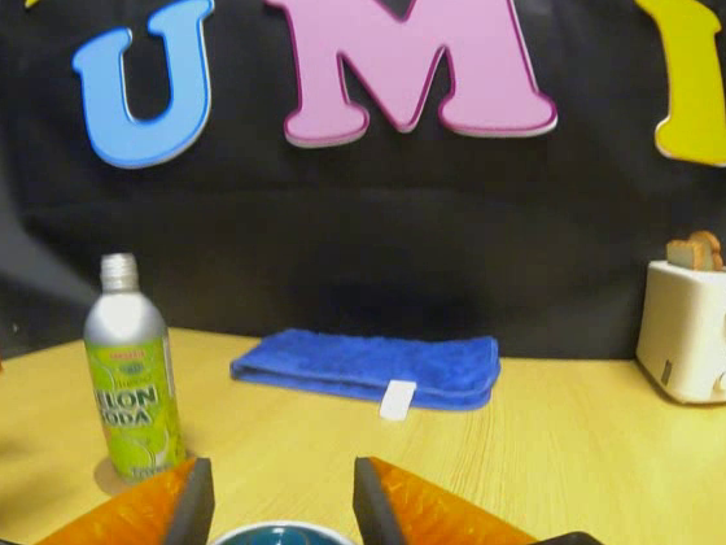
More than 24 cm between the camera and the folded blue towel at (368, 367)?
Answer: Yes.
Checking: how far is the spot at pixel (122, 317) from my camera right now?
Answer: Approximately 24.5 cm.
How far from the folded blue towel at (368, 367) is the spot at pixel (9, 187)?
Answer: Approximately 102.2 cm.
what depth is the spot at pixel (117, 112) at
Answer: Approximately 63.9 cm.
